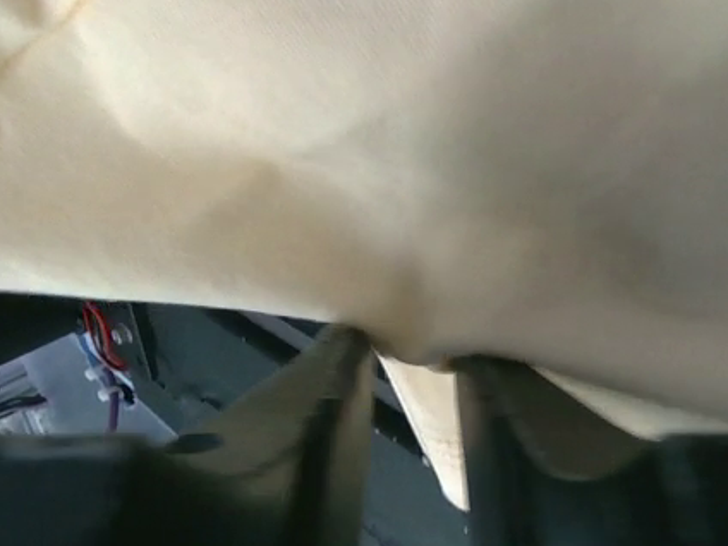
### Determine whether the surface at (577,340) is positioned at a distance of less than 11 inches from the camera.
yes

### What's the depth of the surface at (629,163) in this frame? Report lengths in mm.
approximately 92 millimeters

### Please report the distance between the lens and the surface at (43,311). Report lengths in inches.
approximately 17.2 inches

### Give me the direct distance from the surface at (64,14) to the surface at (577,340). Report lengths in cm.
approximately 10.7 centimeters

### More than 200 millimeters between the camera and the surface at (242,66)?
no

